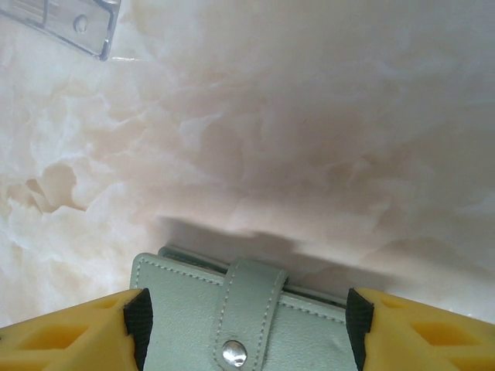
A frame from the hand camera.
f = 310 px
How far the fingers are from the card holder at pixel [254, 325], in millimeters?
23
